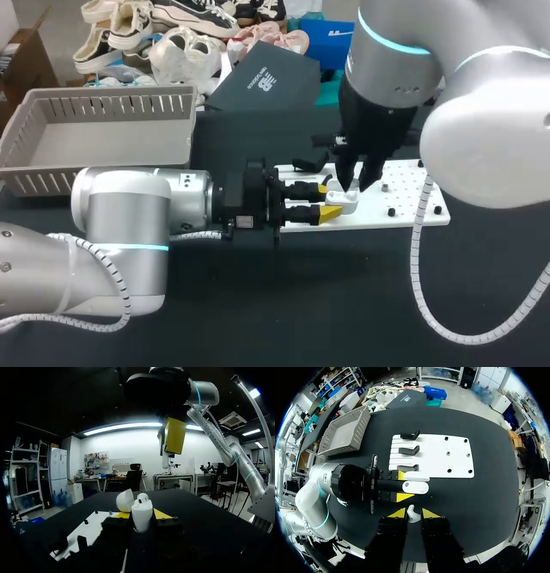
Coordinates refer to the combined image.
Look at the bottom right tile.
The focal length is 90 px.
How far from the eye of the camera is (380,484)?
30.1cm

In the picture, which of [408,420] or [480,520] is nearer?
[480,520]

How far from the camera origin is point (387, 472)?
0.185m

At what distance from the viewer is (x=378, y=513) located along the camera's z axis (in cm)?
28.5

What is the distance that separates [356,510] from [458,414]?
636mm

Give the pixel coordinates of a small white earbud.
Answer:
[412,515]

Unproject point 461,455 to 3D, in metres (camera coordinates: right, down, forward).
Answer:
(0.169, -0.070, 0.287)

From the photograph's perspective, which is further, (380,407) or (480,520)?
(380,407)

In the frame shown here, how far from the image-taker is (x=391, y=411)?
36.7 cm

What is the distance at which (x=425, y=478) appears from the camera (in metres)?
0.164

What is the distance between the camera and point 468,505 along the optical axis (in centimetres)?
26.3

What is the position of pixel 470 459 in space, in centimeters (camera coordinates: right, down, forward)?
(20.5, -5.4, 28.1)

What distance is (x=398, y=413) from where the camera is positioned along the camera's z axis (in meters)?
0.358

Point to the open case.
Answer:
(415, 487)

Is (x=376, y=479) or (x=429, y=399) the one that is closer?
(x=376, y=479)

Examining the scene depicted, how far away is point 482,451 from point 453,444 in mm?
145

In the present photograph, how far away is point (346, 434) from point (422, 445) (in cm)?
44.6

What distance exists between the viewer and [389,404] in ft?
1.765

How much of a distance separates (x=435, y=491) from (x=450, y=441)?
0.188 m
